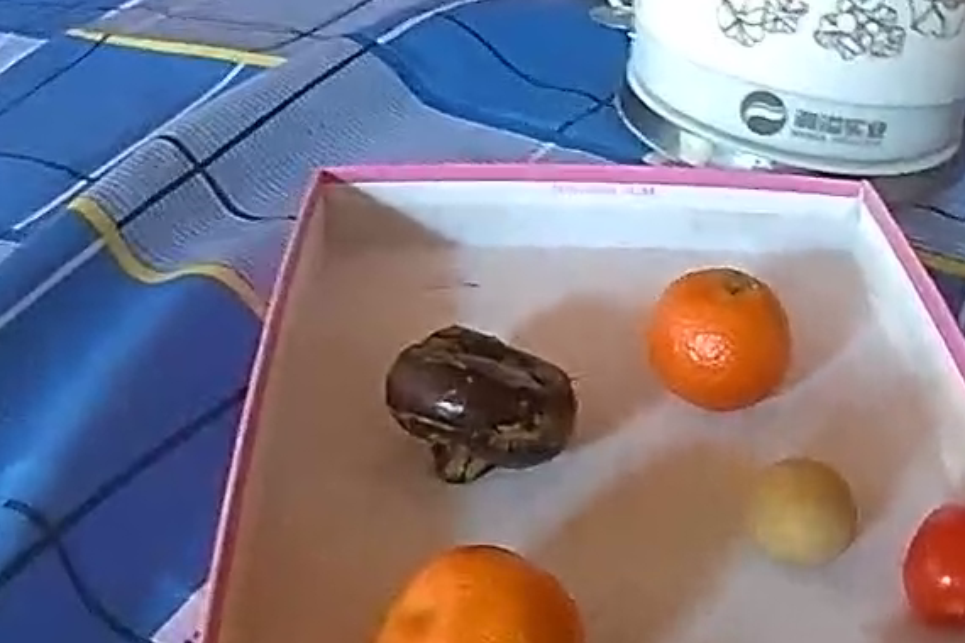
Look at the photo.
(1) If you number the objects in this photo along a horizontal line so that the small yellow fruit at x=801, y=505 gets a larger number than the dark wrinkled fruit at x=463, y=391, do you start counting from the right or left?
Solution: left
(2) Dragging a cursor across the photo from the right edge to the left edge, which would it pass first, the dark wrinkled fruit at x=463, y=391 or the small yellow fruit at x=801, y=505?
Solution: the small yellow fruit
